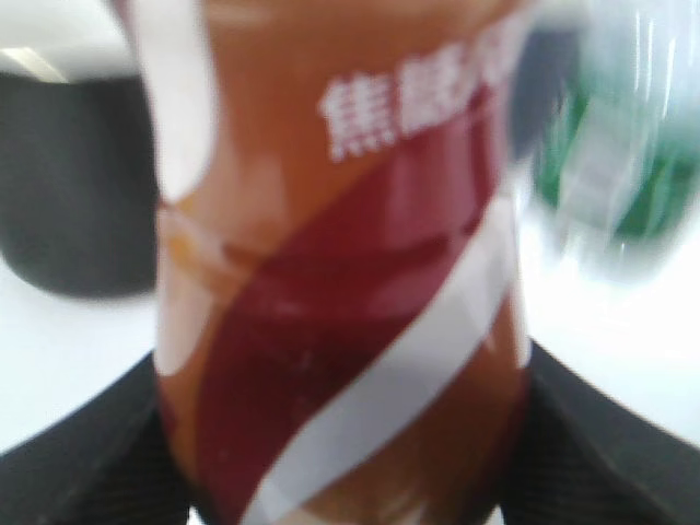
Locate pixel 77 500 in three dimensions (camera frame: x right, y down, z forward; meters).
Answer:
(-0.032, 0.030, 0.062)

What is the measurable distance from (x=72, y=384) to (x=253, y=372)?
108 mm

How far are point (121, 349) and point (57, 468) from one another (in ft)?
0.323

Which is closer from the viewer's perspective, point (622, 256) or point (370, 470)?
point (370, 470)

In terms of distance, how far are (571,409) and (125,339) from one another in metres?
0.130

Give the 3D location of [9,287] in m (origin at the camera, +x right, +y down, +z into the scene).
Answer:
(-0.112, 0.015, 0.177)

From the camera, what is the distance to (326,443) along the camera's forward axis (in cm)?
6.8

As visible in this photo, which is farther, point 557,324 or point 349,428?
point 557,324

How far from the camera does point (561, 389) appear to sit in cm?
8.4

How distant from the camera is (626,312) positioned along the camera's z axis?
0.163 m

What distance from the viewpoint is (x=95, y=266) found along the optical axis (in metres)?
0.166

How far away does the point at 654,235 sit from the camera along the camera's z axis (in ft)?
0.600

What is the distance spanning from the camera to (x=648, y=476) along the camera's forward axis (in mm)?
64

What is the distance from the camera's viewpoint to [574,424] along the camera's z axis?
75 millimetres

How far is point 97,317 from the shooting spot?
167mm

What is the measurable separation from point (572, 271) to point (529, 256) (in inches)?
0.55

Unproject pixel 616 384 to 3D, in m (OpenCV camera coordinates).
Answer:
(0.071, 0.038, 0.146)

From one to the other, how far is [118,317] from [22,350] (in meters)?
0.027

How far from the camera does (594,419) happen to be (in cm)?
7.6

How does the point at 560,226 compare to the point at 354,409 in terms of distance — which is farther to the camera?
the point at 560,226

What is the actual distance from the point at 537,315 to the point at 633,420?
0.089 metres
